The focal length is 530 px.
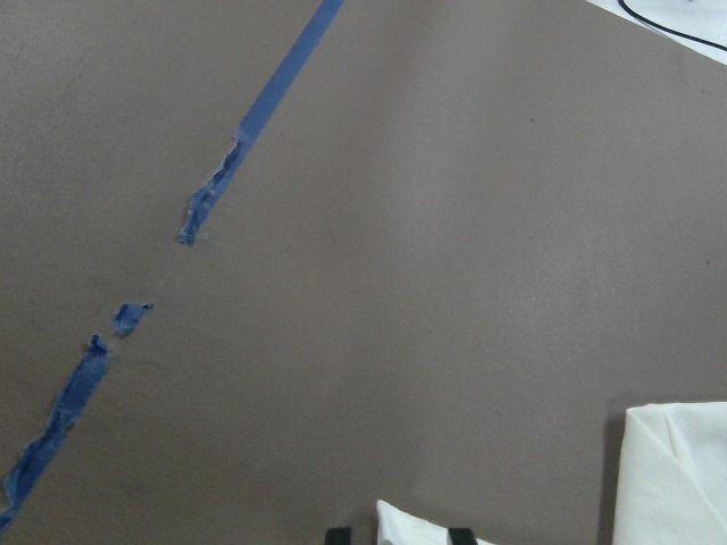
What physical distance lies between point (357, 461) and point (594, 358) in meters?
0.11

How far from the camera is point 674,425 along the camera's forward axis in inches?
8.53

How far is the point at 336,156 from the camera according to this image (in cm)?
24.0

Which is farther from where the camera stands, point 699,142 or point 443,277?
point 699,142

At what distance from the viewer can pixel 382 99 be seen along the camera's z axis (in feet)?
0.85

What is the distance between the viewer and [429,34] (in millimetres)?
286

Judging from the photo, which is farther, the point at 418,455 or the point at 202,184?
the point at 202,184

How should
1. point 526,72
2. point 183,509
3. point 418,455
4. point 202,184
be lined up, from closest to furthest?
1. point 183,509
2. point 418,455
3. point 202,184
4. point 526,72

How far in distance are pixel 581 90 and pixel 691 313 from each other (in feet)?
0.44

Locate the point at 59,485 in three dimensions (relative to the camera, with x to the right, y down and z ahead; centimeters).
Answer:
(-9.5, 6.6, 16.4)

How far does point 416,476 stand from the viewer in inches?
7.41

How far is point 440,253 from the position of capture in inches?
9.02

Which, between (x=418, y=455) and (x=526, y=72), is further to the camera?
(x=526, y=72)

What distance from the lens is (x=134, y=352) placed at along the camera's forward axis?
18.6 centimetres

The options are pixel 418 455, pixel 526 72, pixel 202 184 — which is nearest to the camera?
pixel 418 455

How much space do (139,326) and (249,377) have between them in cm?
4.4

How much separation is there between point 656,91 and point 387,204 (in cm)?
19.0

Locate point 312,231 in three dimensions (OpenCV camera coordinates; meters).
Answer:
(-0.021, -0.019, 0.221)

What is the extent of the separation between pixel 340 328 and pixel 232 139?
0.10m

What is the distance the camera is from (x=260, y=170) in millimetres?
228

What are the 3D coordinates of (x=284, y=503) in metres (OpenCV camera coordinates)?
(-0.026, 0.076, 0.176)

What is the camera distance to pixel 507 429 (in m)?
0.20
